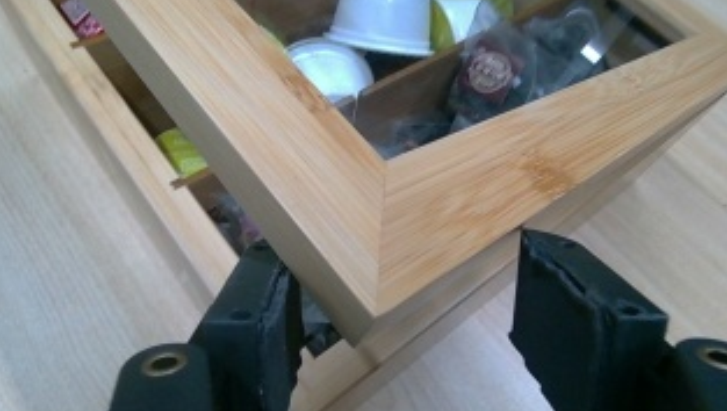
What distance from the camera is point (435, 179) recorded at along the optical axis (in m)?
0.099

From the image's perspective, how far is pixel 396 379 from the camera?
0.667 ft

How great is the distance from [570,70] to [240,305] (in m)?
0.186

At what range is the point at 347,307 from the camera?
8.2 centimetres

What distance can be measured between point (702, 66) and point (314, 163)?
0.581ft

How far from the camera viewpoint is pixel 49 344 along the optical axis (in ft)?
0.633

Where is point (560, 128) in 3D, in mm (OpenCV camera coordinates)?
(53, -20, 136)

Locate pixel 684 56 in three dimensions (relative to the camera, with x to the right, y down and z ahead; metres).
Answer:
(0.123, -0.057, 0.195)

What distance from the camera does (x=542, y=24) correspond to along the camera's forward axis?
213 millimetres

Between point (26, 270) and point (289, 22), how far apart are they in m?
0.154

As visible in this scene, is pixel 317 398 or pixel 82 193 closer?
pixel 317 398

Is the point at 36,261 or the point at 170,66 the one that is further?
the point at 36,261

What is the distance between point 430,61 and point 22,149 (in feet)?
0.628

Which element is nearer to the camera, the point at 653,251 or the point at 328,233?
the point at 328,233

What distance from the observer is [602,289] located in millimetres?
75

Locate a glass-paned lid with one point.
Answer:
[433, 198]

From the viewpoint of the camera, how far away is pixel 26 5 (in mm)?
183

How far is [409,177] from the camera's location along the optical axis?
9.8 centimetres
